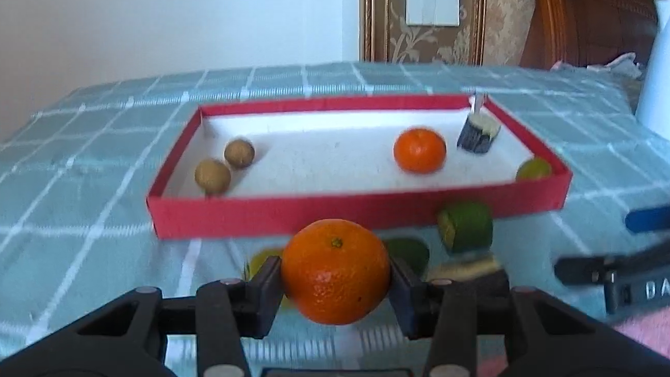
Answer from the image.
If the picture were gradually cropped from its right side, which of the orange near (x=335, y=264) or the green fruit near (x=535, y=169) would survive longer?
the orange
With y measured upward from the image's bottom edge, which of the orange near (x=335, y=264) or the green fruit near (x=535, y=169) comes first when sorting by y ascending?
the orange
Which of the green fruit near (x=535, y=169) or the orange near (x=335, y=264) leaves more empty space between itself and the bottom of the image?
the green fruit
To nest the orange near (x=335, y=264) onto the green fruit near (x=535, y=169), which horizontal direction must the orange near (x=335, y=264) move as the camera sees it: right or left?
right
From the camera's own point of view, is the wooden headboard near (x=586, y=19) toward its right or left?
right
